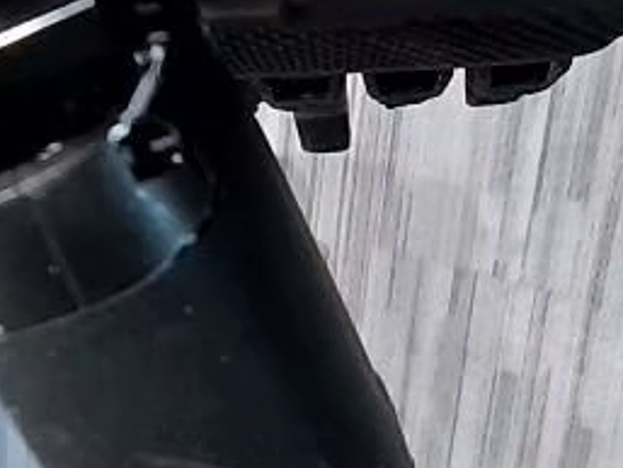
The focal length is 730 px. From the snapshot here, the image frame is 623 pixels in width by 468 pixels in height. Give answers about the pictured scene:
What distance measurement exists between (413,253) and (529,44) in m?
0.833

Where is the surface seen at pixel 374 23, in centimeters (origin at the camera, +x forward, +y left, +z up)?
(6.7, -0.6, 1.9)

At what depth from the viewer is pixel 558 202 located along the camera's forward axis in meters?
0.746

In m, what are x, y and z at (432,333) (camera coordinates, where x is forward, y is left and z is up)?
(0.882, -0.147, -0.120)

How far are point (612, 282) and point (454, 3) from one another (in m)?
0.700

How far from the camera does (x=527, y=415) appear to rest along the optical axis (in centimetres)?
77.8

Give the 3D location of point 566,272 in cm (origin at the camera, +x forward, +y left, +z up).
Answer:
(74.0, -25.8, -3.9)

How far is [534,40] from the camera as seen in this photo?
0.242 ft

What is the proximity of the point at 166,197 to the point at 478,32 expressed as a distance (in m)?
0.034

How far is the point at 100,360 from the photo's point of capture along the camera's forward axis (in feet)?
0.206

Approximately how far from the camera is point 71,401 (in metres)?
0.064

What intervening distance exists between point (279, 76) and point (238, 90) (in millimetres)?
15

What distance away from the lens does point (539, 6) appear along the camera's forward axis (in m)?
0.065

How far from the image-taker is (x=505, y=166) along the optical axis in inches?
31.31

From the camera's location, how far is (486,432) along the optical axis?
0.822 metres

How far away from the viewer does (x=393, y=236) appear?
926 mm

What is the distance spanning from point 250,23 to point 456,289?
2.646 feet
